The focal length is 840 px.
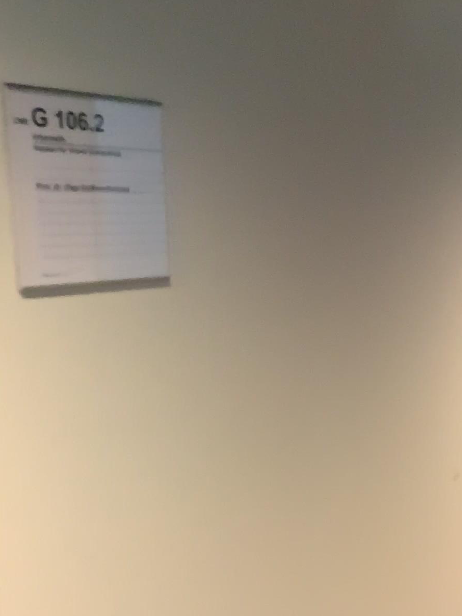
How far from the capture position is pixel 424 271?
1525mm

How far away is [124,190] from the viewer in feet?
3.33

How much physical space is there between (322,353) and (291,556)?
12.6 inches

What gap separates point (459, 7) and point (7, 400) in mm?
1119

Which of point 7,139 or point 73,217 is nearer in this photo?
point 7,139

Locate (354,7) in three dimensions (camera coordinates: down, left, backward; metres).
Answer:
(-0.46, -0.19, -1.31)

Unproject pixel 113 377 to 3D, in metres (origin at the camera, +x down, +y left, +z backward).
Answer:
(0.08, 0.14, -1.02)

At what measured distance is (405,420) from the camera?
4.94 feet

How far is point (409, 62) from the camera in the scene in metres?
1.44

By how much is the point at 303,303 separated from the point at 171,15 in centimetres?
45

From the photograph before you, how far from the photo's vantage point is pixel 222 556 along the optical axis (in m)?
1.18

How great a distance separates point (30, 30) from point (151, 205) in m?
0.24

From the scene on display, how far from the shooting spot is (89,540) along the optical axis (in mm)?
1010

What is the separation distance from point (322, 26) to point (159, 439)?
0.65m

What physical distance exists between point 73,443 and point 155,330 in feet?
0.58

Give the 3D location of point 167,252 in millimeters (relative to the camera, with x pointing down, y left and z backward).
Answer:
(-69, 80, -1072)

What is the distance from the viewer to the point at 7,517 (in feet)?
3.04

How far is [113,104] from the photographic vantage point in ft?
3.27

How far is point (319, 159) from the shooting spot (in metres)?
1.28
